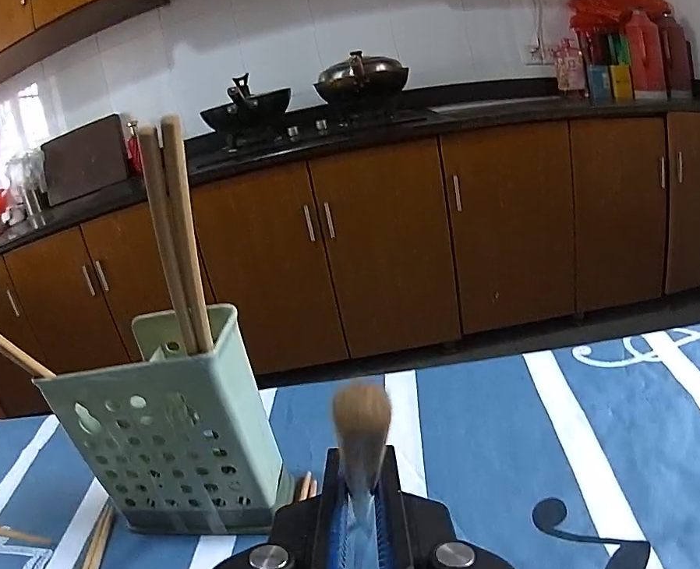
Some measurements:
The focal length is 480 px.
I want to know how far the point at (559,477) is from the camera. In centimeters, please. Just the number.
28.6
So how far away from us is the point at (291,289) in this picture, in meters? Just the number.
1.491
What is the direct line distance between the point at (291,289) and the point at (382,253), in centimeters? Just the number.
29.9
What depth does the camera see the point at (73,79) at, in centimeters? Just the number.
171.5
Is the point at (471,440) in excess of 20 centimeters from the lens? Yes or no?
Yes.
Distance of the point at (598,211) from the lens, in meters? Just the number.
1.403
